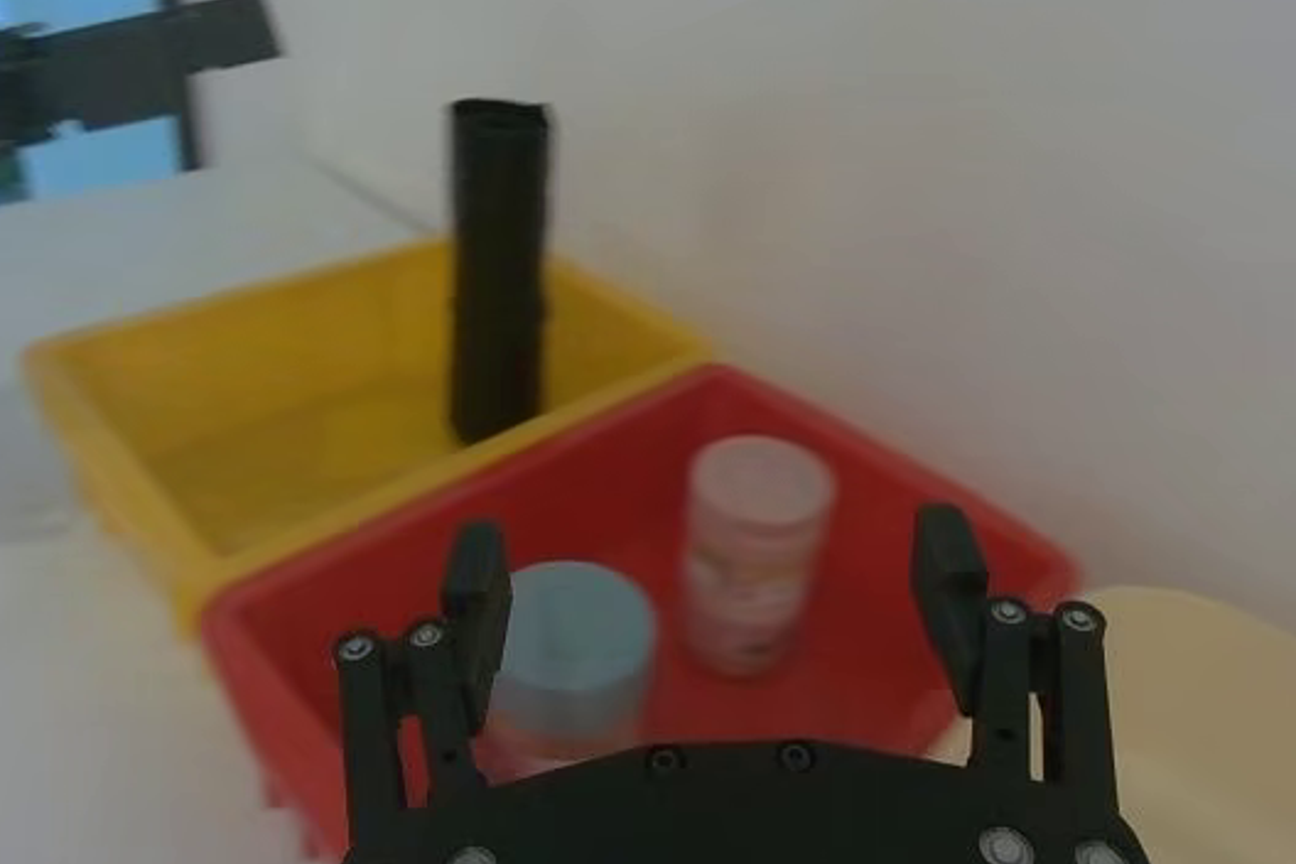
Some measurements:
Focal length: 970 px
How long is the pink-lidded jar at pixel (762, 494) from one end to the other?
~88 millimetres
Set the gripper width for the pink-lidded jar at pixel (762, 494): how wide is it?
~44 millimetres
